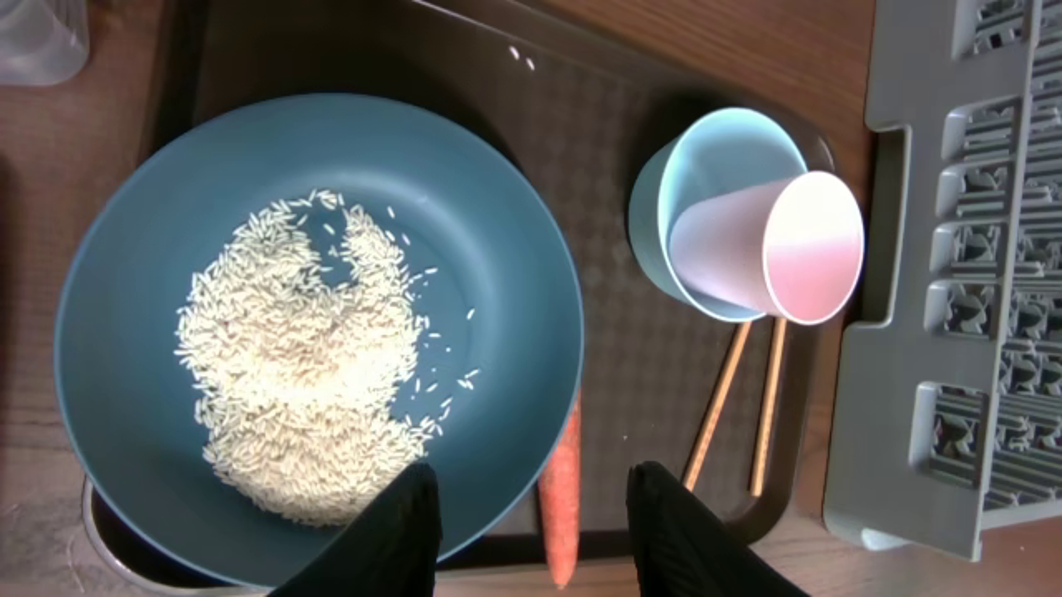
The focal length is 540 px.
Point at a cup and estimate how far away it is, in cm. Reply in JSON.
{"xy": [760, 256], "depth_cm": 25.4}
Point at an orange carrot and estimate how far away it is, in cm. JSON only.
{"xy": [558, 481], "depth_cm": 28.1}
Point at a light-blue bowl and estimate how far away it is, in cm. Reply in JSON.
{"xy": [735, 151], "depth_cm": 32.2}
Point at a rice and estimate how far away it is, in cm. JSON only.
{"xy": [292, 403], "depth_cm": 24.3}
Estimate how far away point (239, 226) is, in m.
0.232
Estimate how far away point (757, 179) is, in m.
0.329
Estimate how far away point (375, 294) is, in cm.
25.9
